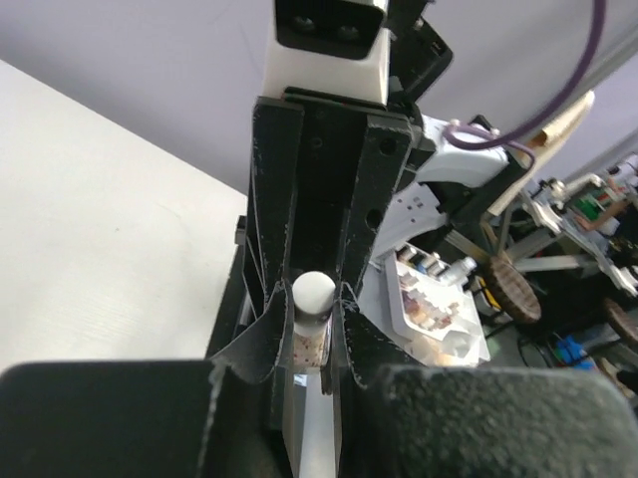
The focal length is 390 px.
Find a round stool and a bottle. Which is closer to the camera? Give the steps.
Round stool: at (510, 289), depth ≈ 158.0 cm
Bottle: at (457, 273), depth ≈ 95.7 cm
Comparison: 95.7 < 158.0
Answer: bottle
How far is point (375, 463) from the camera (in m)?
0.040
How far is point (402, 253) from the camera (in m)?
0.932
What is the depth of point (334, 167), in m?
0.194
